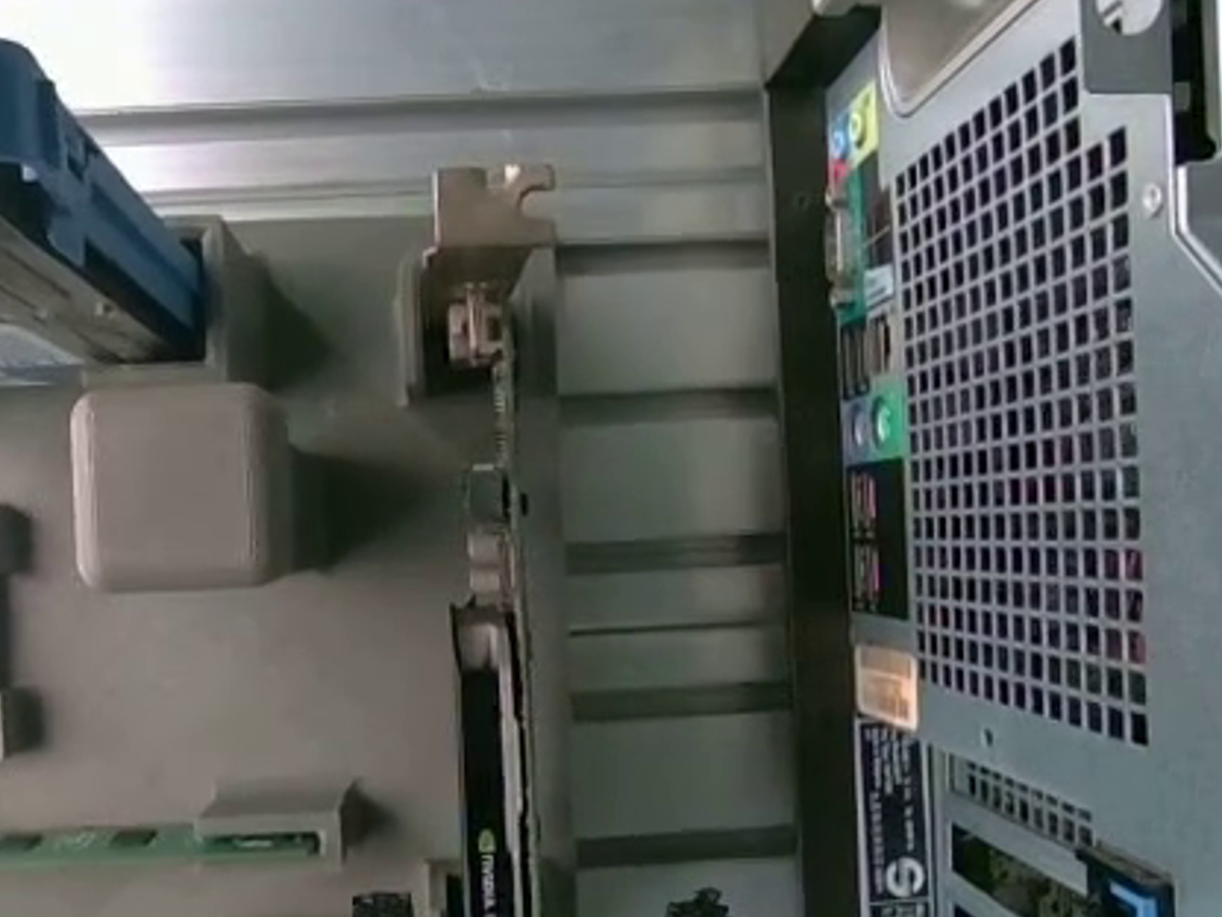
Does the grey block near 183,462 have a width larger than 6 cm?
1. No 2. Yes
1. No
How far into the scene is the grey block near 183,462, counting from the camera?
1. 28.5 cm 2. 9.2 cm 3. 16.2 cm
3. 16.2 cm
